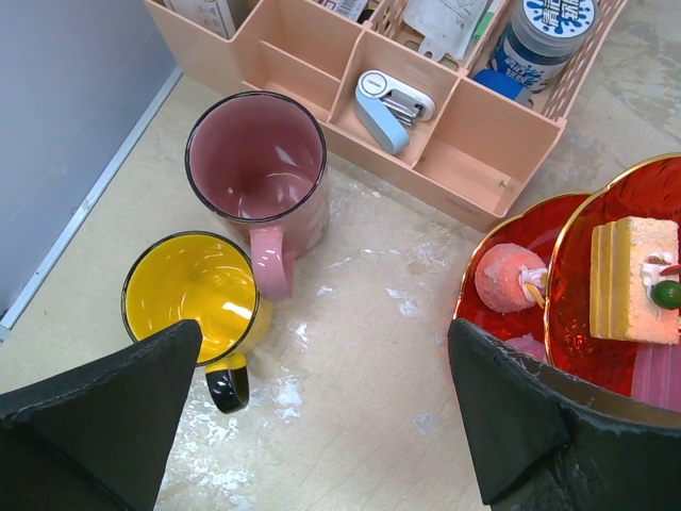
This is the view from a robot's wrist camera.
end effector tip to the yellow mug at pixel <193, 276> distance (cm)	21
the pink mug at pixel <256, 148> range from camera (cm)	31
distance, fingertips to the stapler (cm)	25
